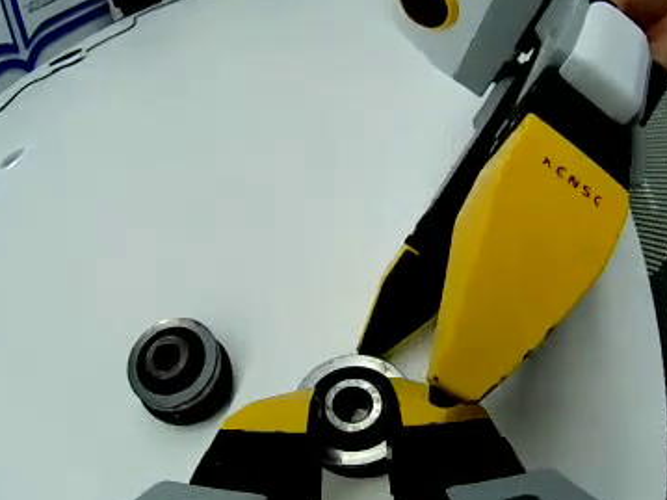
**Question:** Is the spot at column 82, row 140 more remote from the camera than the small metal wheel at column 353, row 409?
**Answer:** Yes.

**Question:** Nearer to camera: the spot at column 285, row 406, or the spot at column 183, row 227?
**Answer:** The spot at column 285, row 406.

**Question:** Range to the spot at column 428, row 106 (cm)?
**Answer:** 29.0 cm.

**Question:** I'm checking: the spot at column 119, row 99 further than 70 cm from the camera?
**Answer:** No.

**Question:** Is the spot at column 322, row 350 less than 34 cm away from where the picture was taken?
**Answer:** Yes.

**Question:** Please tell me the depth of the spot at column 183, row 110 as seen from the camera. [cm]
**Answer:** 34.3 cm.

